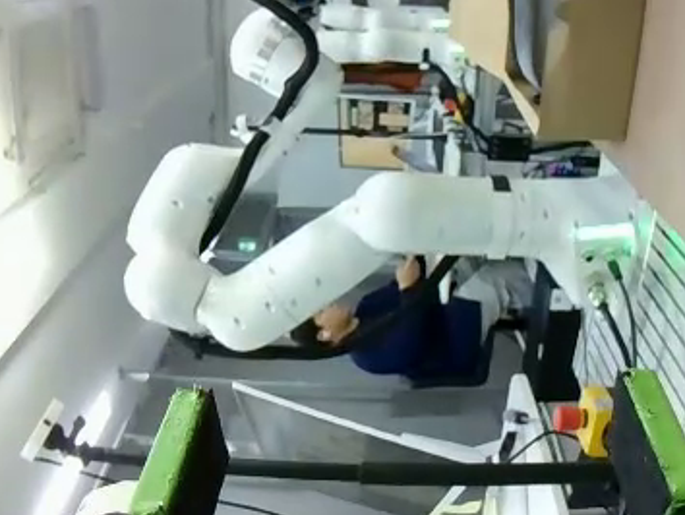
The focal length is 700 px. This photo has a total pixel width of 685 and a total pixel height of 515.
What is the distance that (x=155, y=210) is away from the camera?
100.7 cm

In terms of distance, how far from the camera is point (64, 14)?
2.965 m

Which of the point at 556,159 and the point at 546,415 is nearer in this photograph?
the point at 546,415

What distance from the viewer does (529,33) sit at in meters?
0.658

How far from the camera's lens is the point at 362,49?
2.319m

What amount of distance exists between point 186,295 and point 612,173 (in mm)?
629

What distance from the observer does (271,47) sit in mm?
1025

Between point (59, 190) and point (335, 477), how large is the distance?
9.160 feet

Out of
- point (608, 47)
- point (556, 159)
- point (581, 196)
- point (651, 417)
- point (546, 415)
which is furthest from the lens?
point (556, 159)

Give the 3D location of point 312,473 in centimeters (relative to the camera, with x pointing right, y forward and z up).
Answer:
(-3.0, 65.9, -20.8)

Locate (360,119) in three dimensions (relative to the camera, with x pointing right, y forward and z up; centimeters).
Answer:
(8.1, 315.6, 62.6)

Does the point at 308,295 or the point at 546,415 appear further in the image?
the point at 546,415

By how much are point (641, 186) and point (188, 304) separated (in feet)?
2.050

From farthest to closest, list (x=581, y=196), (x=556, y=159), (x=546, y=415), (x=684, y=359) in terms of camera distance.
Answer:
1. (x=556, y=159)
2. (x=546, y=415)
3. (x=581, y=196)
4. (x=684, y=359)

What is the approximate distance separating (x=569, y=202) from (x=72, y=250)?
2.855 metres

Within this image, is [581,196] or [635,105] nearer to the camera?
[635,105]

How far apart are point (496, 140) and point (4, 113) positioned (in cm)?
188.3

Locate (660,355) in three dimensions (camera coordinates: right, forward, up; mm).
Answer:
(394, 813, -126)

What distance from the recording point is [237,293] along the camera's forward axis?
0.954 meters

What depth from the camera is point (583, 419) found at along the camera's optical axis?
3.053ft

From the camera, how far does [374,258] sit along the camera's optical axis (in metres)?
0.941

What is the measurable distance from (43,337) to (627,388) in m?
3.215

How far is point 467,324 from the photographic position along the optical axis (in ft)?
9.245
